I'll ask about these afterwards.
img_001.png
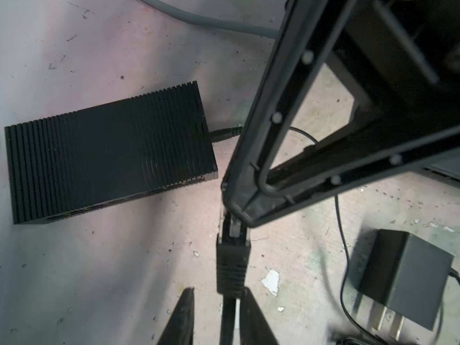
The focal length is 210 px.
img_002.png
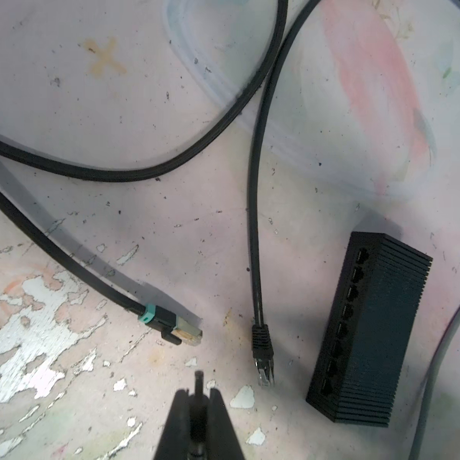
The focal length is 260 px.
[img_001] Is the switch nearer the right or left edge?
left
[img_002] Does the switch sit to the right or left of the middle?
right
